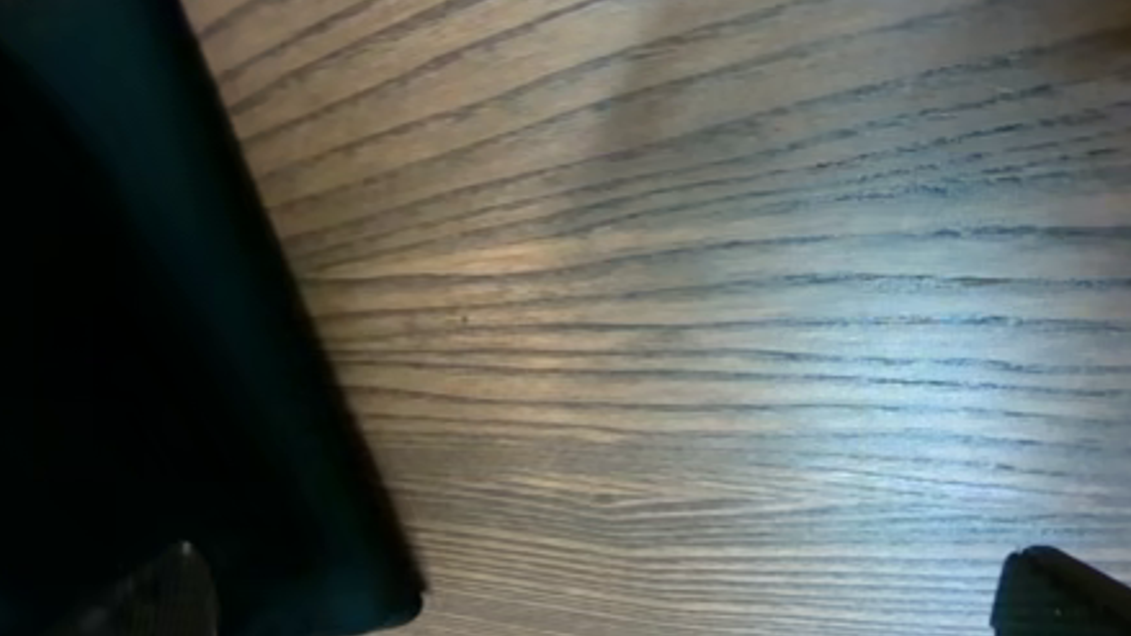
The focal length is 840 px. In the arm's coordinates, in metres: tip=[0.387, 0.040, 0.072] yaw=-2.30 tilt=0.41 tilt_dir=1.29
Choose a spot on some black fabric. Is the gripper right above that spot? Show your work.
Black fabric: at (63, 400)
Spot straight below the gripper: (762, 245)
Gap right in the image ≈ -0.197 m
Gap up in the image ≈ -0.087 m
Image right, in the arm's axes = (cos(yaw), sin(yaw)) = (cos(-2.30), sin(-2.30)) = (-0.666, -0.746)
Image up, in the arm's axes = (-sin(yaw), cos(yaw)) = (0.746, -0.666)
Move = gap right × image right + gap up × image up = -0.197 × (-0.666, -0.746) + (-0.087) × (0.746, -0.666) = (0.066, 0.205) m
New position = tip + move = (0.387, 0.040) + (0.066, 0.205) = (0.453, 0.245) m
Length of the move = √(0.066² + 0.205²) = 0.215 m
Lined up (within 0.02 m)? 0.215 ≥ 0.02, so no
